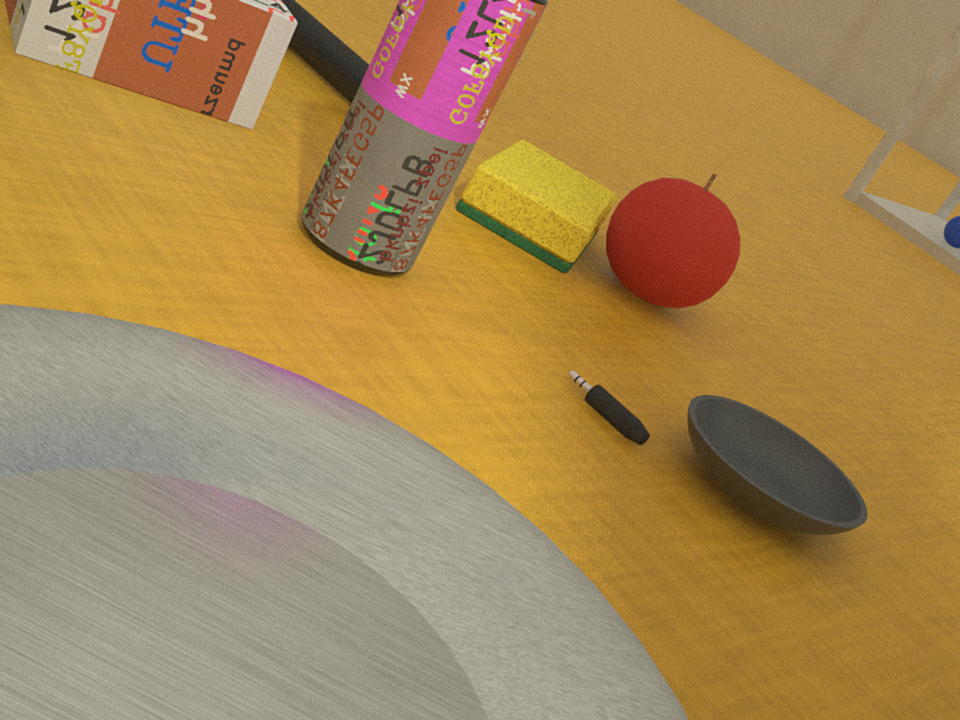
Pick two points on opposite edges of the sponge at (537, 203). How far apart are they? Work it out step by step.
Physical size ~ 7.2 cm
Opposite edges: (476, 167), (594, 236)
Size in the image = sqrt((594 - 476)**2 + (236 - 167)**2) = 137 px
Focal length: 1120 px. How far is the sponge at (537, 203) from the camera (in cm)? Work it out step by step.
Depth = focal length * physical size / size in the image = 1120 * 7.2 / 137 = 58.9 cm
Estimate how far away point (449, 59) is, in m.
0.43
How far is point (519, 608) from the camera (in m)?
0.30
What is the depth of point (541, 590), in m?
0.31
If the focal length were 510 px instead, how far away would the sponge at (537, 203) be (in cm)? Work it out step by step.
Depth = focal length * physical size / size in the image = 510 * 7.2 / 137 = 26.8 cm
